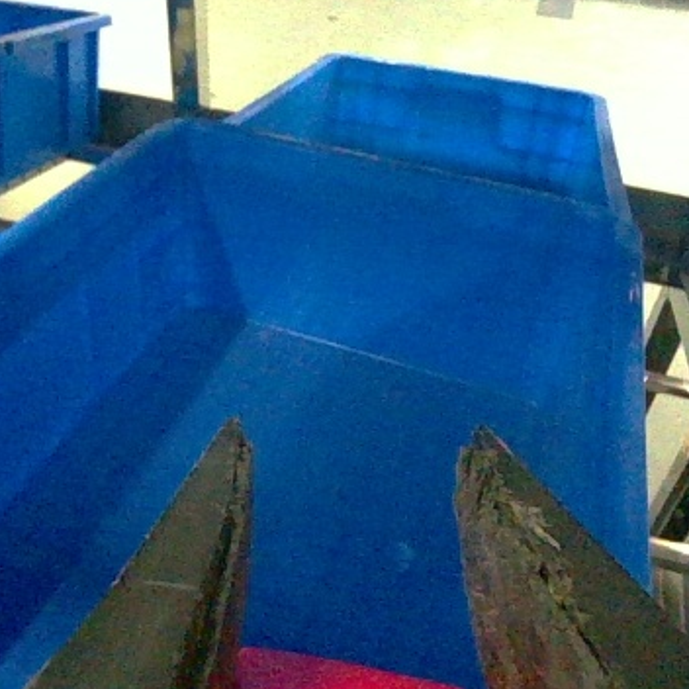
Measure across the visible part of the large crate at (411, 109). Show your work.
Real span ≈ 32.5 cm
Endpoints: (291, 80), (614, 158)
Apparent span = √((614 - 291)² + (158 - 80)²) = 332 px
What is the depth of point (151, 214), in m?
0.551
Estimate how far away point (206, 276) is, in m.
0.626
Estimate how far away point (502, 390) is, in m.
0.584
